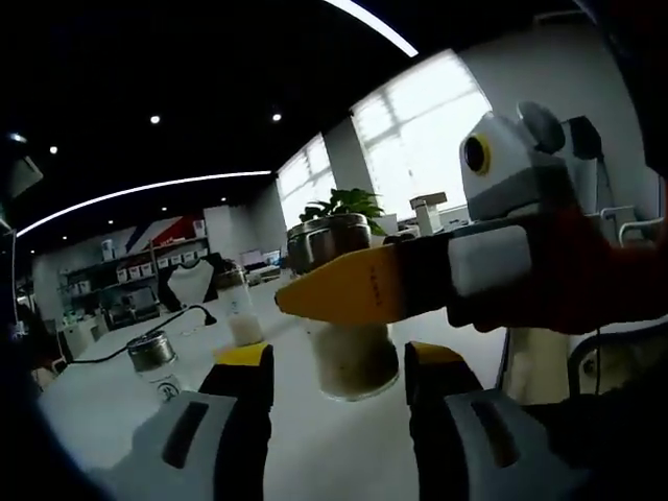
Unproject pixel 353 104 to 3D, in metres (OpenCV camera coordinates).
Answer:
(0.171, -2.044, 2.627)

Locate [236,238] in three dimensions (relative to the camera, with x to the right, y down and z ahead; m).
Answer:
(-2.583, -0.264, 4.978)

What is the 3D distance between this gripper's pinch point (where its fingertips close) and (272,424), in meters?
0.102

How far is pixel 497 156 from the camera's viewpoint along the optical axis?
93 mm

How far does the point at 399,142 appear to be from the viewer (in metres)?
2.361

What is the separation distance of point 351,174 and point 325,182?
0.635 metres

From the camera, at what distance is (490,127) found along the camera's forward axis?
0.092 metres

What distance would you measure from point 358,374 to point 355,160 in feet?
9.903

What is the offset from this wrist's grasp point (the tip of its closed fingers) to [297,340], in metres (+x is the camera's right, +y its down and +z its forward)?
(-0.061, 0.084, 0.175)

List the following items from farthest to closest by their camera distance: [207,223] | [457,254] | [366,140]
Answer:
[207,223]
[366,140]
[457,254]

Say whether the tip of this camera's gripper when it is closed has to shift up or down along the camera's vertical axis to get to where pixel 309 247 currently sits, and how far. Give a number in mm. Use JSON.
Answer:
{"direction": "up", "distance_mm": 51}

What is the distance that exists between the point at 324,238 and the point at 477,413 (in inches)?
3.71

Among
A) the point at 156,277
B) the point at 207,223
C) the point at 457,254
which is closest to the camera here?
the point at 457,254

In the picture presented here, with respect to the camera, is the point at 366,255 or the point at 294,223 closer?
the point at 366,255

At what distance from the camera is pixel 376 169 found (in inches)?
105.75

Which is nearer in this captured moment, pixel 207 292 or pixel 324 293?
pixel 324 293

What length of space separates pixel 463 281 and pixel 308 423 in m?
0.150

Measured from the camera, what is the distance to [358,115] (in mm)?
2666

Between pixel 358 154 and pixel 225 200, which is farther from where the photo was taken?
pixel 225 200

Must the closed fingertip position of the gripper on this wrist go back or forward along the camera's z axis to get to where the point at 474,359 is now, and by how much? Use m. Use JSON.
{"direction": "forward", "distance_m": 0.020}

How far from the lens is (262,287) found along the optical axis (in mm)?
1049

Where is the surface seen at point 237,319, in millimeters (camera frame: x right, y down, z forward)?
(-161, 110, 301)

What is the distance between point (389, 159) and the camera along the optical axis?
2506 millimetres

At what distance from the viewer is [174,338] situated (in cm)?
39.3

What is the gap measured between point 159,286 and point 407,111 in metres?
2.894

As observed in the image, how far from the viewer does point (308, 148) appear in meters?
3.575

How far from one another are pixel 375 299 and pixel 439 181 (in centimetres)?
244.0
